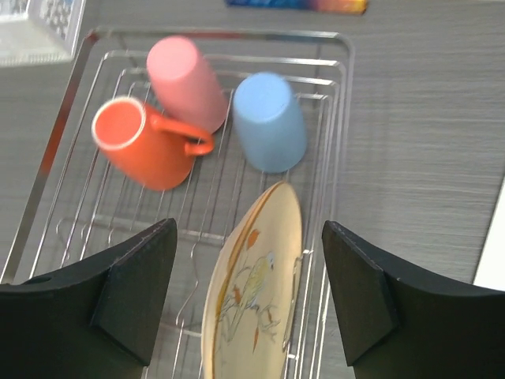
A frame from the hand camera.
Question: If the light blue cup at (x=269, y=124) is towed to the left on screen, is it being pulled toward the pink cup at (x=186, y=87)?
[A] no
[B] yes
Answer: B

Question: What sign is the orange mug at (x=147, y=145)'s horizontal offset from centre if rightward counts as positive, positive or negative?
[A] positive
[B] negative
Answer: B

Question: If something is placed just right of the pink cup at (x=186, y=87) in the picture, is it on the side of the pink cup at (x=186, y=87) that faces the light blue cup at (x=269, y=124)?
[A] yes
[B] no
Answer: A

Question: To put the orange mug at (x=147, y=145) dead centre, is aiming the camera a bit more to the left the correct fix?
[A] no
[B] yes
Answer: B

